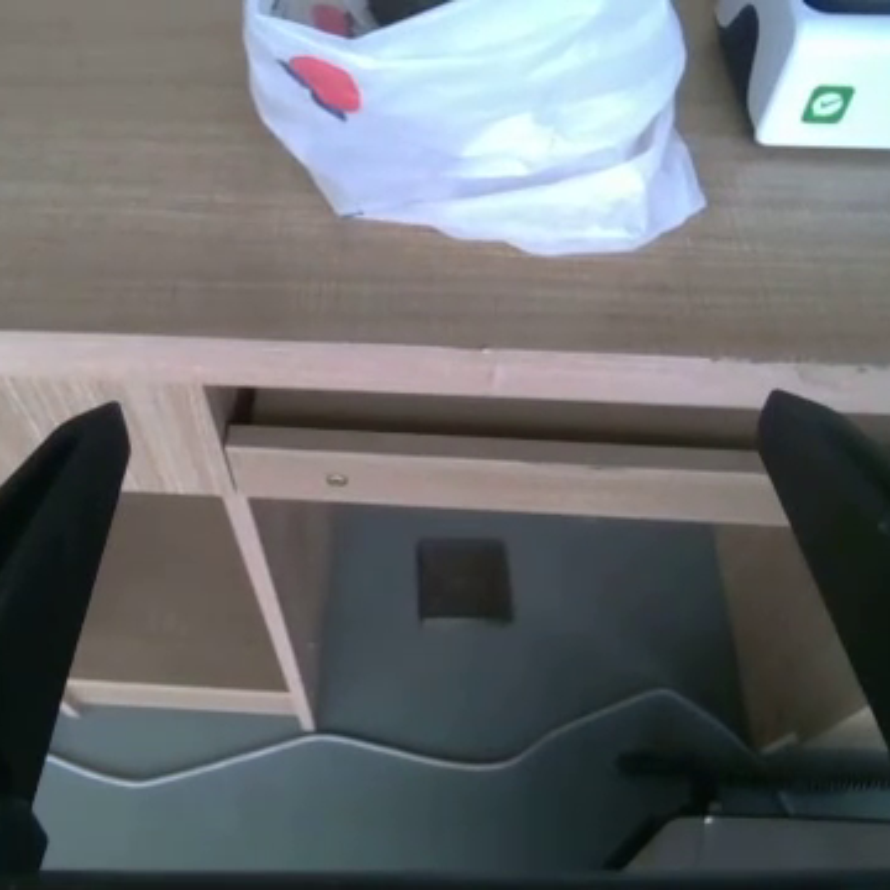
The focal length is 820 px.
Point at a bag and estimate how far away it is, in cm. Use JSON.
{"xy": [475, 122], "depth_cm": 25.1}
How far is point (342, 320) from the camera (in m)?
0.294
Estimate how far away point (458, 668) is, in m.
0.849
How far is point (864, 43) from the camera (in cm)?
30.0
